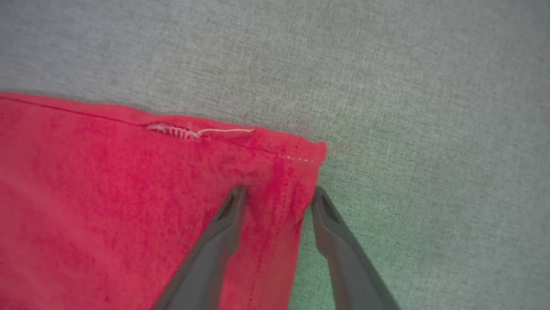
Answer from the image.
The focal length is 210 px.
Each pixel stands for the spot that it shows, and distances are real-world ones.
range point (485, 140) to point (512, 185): 2.9 centimetres.
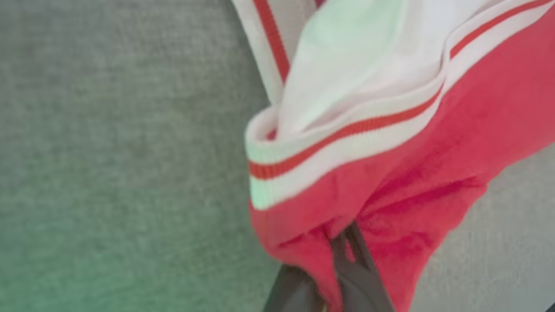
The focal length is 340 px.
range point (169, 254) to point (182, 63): 5.0 centimetres.
